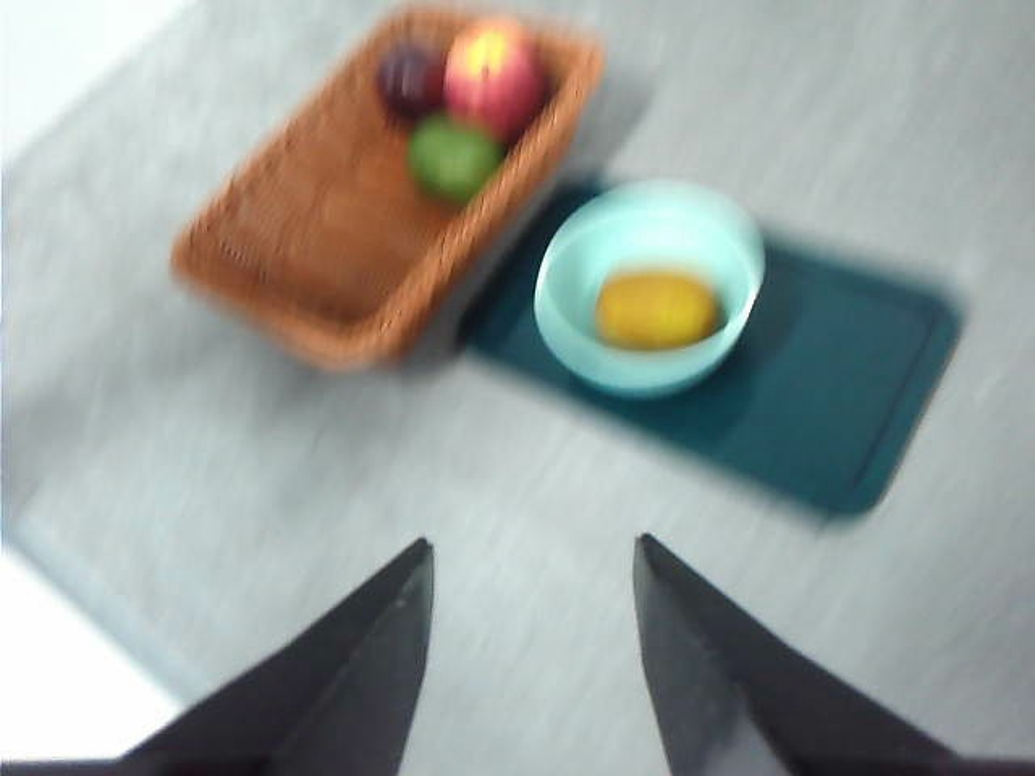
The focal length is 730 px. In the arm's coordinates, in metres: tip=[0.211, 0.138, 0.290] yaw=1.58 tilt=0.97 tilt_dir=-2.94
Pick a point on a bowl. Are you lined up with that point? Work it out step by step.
Bowl: at (652, 225)
Going straight down, the gripper lands at: (678, 749)
Gap right in the picture ≈ 0.019 m (measured parallel to the ground, though from here the point appears left of the landing spot)
Gap up in the picture ≈ 0.273 m
Picture right, in the arm's axes = (cos(yaw), sin(yaw)) = (cos(1.58), sin(1.58)) = (-0.009, 1.000)
Picture up, in the arm's axes = (-sin(yaw), cos(yaw)) = (-1.000, -0.009)
Move = gap right × picture right + gap up × picture up = 0.019 × (-0.009, 1.000) + 0.273 × (-1.000, -0.009) = (-0.273, 0.017) m
Goal = tip + move = (0.211, 0.138) + (-0.273, 0.017) = (-0.062, 0.155) m
Distance to move = √((-0.273)² + 0.017²) = 0.274 m
Lined up (within 0.02 m)? 0.274 ≥ 0.02, so no
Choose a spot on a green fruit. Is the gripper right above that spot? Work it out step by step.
Green fruit: at (455, 157)
Going straight down, the gripper lands at: (678, 749)
Gap right in the picture ≈ -0.101 m
Gap up in the picture ≈ 0.341 m
Picture right, in the arm's axes = (cos(yaw), sin(yaw)) = (cos(1.58), sin(1.58)) = (-0.009, 1.000)
Picture up, in the arm's axes = (-sin(yaw), cos(yaw)) = (-1.000, -0.009)
Move = gap right × picture right + gap up × picture up = -0.101 × (-0.009, 1.000) + 0.341 × (-1.000, -0.009) = (-0.340, -0.104) m
Goal = tip + move = (0.211, 0.138) + (-0.340, -0.104) = (-0.129, 0.034) m
Distance to move = √((-0.340)² + (-0.104)²) = 0.356 m
Lined up (within 0.02 m)? 0.356 ≥ 0.02, so no
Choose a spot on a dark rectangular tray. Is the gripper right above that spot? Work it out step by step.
Dark rectangular tray: at (811, 411)
Going straight down, the gripper lands at: (678, 749)
Gap right in the picture ≈ 0.090 m
Gap up in the picture ≈ 0.164 m
Picture right, in the arm's axes = (cos(yaw), sin(yaw)) = (cos(1.58), sin(1.58)) = (-0.009, 1.000)
Picture up, in the arm's axes = (-sin(yaw), cos(yaw)) = (-1.000, -0.009)
Move = gap right × picture right + gap up × picture up = 0.090 × (-0.009, 1.000) + 0.164 × (-1.000, -0.009) = (-0.165, 0.089) m
Goal = tip + move = (0.211, 0.138) + (-0.165, 0.089) = (0.046, 0.227) m
Distance to move = √((-0.165)² + 0.089²) = 0.187 m
Lined up (within 0.02 m)? 0.187 ≥ 0.02, so no
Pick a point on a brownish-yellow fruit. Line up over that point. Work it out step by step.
Brownish-yellow fruit: at (649, 307)
Going straight down, the gripper lands at: (678, 749)
Gap right in the picture ≈ 0.012 m (measured parallel to the ground, though from here the point appears left of the landing spot)
Gap up in the picture ≈ 0.214 m
Picture right, in the arm's axes = (cos(yaw), sin(yaw)) = (cos(1.58), sin(1.58)) = (-0.009, 1.000)
Picture up, in the arm's axes = (-sin(yaw), cos(yaw)) = (-1.000, -0.009)
Move = gap right × picture right + gap up × picture up = 0.012 × (-0.009, 1.000) + 0.214 × (-1.000, -0.009) = (-0.214, 0.010) m
Goal = tip + move = (0.211, 0.138) + (-0.214, 0.010) = (-0.003, 0.148) m
Distance to move = √((-0.214)² + 0.010²) = 0.214 m
Lined up to begin with (within 0.02 m)? 0.214 ≥ 0.02, so no
